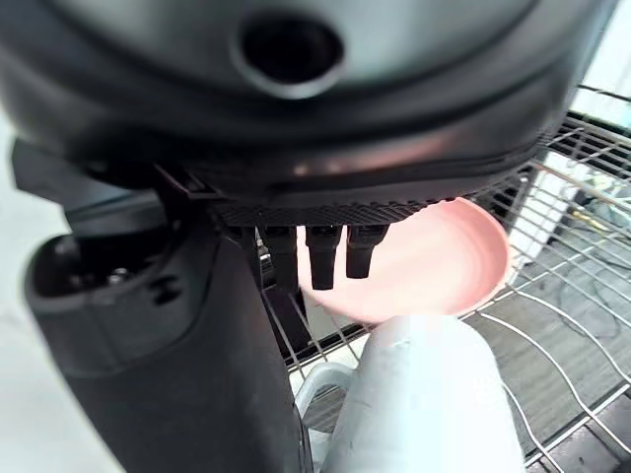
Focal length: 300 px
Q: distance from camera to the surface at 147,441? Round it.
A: Somewhere near 7 centimeters.
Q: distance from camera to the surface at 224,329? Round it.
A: Somewhere near 7 centimeters.
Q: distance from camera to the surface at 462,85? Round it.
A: Somewhere near 5 centimeters.
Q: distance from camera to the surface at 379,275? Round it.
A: Somewhere near 31 centimeters.
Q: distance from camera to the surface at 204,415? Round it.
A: Somewhere near 7 centimeters.
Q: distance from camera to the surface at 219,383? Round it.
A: Somewhere near 7 centimeters.
